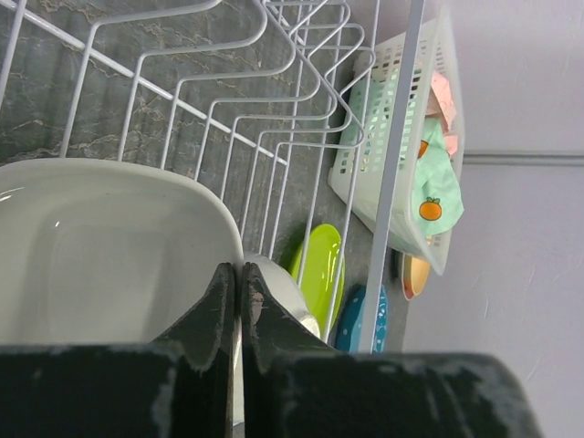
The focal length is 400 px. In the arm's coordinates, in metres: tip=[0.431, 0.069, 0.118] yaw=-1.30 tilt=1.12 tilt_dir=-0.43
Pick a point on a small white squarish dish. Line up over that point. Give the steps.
Small white squarish dish: pixel (85, 242)
Where the gripper would land: (186, 260)
Offset right in the image ≈ -0.024 m
Offset up in the image ≈ 0.007 m
Image right, in the arm's axes = (cos(yaw), sin(yaw)) = (cos(-1.30), sin(-1.30)) = (0.267, -0.964)
Image up, in the arm's axes = (-sin(yaw), cos(yaw)) = (0.964, 0.267)
Move = offset right × image right + offset up × image up = -0.024 × (0.267, -0.964) + 0.007 × (0.964, 0.267) = (0.000, 0.025) m
Target = tip + move = (0.431, 0.069) + (0.000, 0.025) = (0.431, 0.094) m
Length of the move = √(0.000² + 0.025²) = 0.025 m
Lined up before the move (within 0.02 m)? 0.025 ≥ 0.02, so no
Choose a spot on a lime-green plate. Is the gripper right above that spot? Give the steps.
Lime-green plate: pixel (316, 287)
Where the gripper would land: (186, 260)
Offset right in the image ≈ 0.296 m
Offset up in the image ≈ -0.098 m
Image right, in the arm's axes = (cos(yaw), sin(yaw)) = (cos(-1.30), sin(-1.30)) = (0.267, -0.964)
Image up, in the arm's axes = (-sin(yaw), cos(yaw)) = (0.964, 0.267)
Move = offset right × image right + offset up × image up = 0.296 × (0.267, -0.964) + (-0.098) × (0.964, 0.267) = (-0.015, -0.312) m
Target = tip + move = (0.431, 0.069) + (-0.015, -0.312) = (0.416, -0.243) m
Length of the move = √((-0.015)² + (-0.312)²) = 0.312 m
Lined up (within 0.02 m)? 0.312 ≥ 0.02, so no
